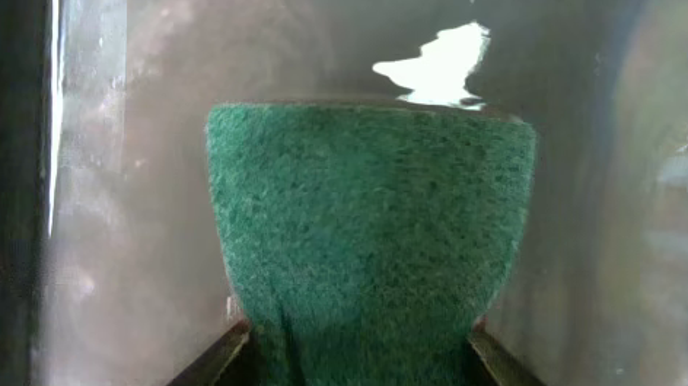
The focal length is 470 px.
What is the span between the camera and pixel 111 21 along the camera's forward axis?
0.106 m

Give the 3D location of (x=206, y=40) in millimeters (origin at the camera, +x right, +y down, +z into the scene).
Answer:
(-31, -34, 105)

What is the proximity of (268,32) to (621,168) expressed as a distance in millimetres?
83

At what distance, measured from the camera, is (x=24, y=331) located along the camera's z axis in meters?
0.112

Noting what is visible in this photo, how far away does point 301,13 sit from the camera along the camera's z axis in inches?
4.04

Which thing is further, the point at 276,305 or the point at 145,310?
the point at 145,310

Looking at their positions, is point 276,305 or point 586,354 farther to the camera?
point 586,354

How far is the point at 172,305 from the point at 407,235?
6.2 centimetres

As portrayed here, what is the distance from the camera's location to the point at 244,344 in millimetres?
85

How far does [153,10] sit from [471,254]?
86 millimetres

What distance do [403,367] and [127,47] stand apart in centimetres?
9.0

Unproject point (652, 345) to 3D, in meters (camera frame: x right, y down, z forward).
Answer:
(0.069, 0.034, 0.105)

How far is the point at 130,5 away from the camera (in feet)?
0.345

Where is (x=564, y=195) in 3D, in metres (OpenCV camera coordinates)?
(0.049, 0.001, 0.103)

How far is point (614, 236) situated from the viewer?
10.3cm

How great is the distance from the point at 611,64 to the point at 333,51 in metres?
0.060

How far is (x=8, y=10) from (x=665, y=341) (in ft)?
0.520

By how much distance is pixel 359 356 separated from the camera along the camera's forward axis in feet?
0.278

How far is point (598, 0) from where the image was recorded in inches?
3.84

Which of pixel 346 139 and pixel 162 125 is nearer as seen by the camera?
pixel 346 139

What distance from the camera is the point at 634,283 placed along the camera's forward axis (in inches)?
4.08
